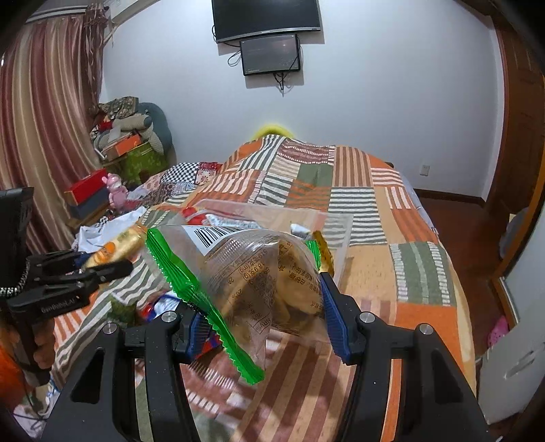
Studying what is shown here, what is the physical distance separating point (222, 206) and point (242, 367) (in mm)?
283

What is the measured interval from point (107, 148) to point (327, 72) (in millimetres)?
1669

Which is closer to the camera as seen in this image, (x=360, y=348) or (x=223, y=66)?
(x=360, y=348)

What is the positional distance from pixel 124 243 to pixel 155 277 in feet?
0.469

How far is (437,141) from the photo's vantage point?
1.146 metres

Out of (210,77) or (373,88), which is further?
(210,77)

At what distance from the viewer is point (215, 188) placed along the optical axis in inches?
22.96

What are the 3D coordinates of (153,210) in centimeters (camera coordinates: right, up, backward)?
(-27.4, 3.6, -45.5)

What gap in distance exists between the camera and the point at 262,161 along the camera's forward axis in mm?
632

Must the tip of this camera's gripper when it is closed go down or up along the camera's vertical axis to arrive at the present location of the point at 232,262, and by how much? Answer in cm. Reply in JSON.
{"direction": "up", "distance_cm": 2.1}

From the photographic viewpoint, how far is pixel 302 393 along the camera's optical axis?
14.2cm

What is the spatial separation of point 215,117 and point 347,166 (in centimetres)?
124.0

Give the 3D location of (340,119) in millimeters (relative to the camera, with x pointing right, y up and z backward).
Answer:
(520, 757, -1291)

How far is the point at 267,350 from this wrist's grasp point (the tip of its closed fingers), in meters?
0.109

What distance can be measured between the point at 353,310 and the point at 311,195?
0.501 meters

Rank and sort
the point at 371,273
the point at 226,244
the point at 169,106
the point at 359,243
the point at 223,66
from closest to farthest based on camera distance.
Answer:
1. the point at 226,244
2. the point at 371,273
3. the point at 359,243
4. the point at 223,66
5. the point at 169,106

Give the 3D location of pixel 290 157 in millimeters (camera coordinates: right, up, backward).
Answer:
(77, 224, -666)

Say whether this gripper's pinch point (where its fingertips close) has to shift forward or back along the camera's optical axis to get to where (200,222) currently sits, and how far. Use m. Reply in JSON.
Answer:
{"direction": "forward", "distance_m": 0.099}

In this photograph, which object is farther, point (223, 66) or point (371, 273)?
point (223, 66)

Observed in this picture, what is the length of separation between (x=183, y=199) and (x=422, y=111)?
1.658 m

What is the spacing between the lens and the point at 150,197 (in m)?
0.991

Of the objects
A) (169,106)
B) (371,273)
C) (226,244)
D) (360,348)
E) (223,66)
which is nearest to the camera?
(360,348)

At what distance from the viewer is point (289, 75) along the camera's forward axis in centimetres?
116.6

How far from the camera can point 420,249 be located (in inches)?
10.14

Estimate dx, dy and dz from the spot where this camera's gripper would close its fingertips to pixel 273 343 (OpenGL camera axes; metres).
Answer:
(0.006, -0.088, -0.068)

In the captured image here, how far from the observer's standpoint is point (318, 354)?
0.178 m

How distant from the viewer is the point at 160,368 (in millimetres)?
47
